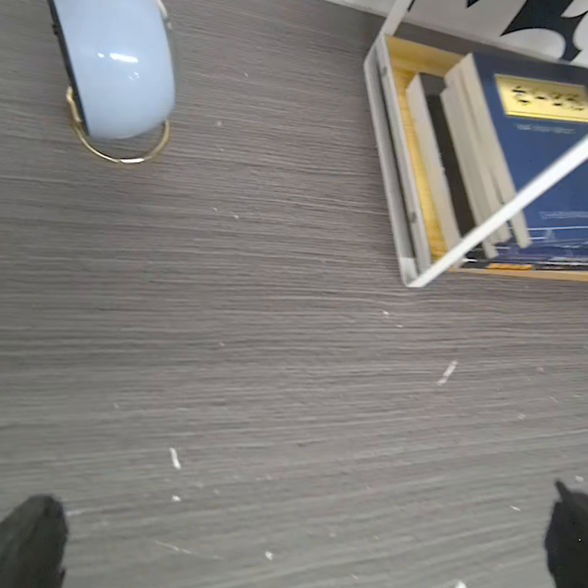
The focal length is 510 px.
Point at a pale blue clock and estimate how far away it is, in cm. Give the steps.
Location: (115, 55)
Edges: (65, 72), (172, 51)
Span in pixels = √((172 - 65)² + (72 - 51)²) = 109 px
Actual span ≈ 5.4 cm
Depth = focal length · actual span / span in pixels = 510 · 5.4 / 109 = 25.3 cm
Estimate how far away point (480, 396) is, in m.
0.35
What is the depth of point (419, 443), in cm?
32.0
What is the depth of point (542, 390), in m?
0.37
